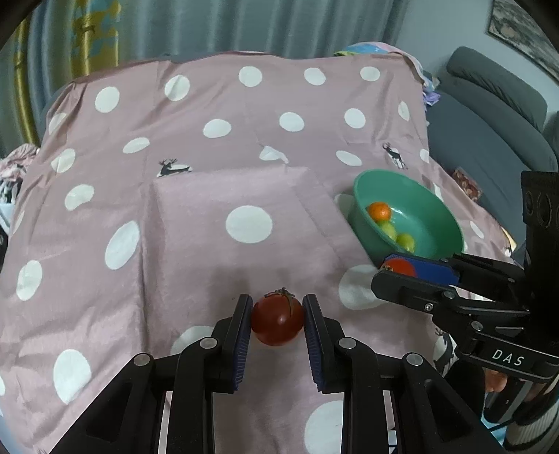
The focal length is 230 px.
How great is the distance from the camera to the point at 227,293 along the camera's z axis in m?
0.247

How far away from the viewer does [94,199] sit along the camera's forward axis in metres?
0.299

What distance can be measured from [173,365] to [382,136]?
2.341 feet

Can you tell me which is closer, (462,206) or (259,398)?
(259,398)

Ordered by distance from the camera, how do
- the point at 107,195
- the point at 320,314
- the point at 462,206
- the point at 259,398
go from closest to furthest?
the point at 320,314, the point at 259,398, the point at 107,195, the point at 462,206

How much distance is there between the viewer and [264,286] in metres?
0.261

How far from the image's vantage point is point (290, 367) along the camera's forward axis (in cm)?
18.2

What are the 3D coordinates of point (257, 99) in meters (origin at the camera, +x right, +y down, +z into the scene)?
(-0.057, -0.346, 0.539)

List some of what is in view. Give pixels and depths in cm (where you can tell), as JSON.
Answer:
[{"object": "grey sofa", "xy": [492, 131]}, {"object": "flat square bump", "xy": [236, 208], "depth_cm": 33.9}, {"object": "green bowl", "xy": [445, 212], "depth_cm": 32.2}, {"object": "red tomato", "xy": [276, 323], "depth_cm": 9.9}, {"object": "pink dotted cloth", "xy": [192, 113], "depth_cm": 49.2}]

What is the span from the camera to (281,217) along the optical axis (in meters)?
0.340

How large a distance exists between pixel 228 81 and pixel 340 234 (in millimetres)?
497

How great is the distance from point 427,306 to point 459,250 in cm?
25.0

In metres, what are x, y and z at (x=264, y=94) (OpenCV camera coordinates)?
(-0.041, -0.365, 0.542)

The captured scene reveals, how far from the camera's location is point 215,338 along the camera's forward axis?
7.6 cm

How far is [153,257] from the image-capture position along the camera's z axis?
244mm

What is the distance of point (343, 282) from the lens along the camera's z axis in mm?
265

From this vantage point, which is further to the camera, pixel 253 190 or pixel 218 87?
pixel 218 87

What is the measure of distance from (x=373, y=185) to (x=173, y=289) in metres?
0.347
